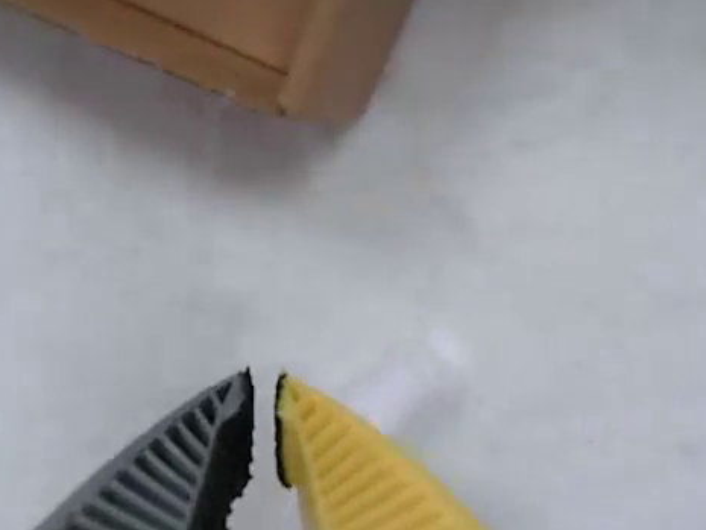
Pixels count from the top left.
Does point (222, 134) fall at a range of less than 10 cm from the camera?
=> Nope
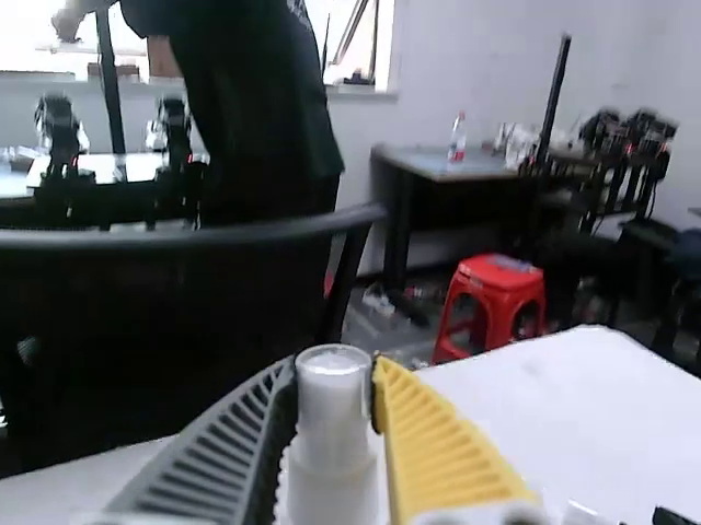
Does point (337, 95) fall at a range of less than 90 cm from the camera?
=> Nope
